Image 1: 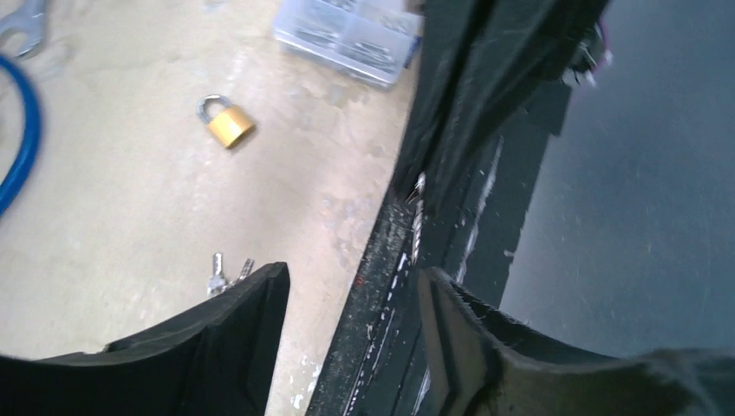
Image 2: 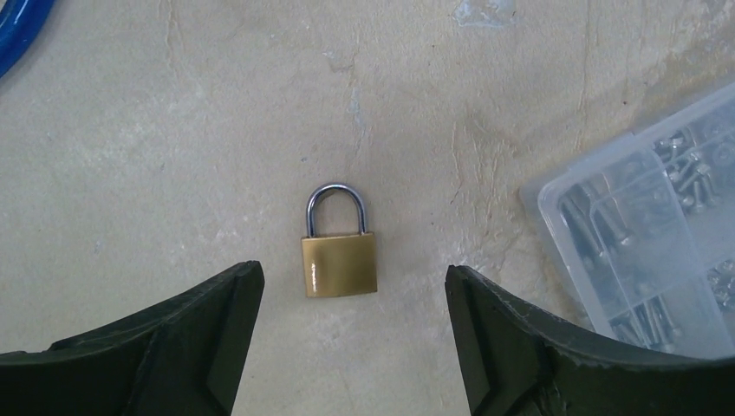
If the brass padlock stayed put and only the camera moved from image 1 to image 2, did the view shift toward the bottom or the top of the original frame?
the top
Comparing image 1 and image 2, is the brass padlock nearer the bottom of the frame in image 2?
yes
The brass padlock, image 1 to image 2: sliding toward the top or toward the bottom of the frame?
toward the bottom
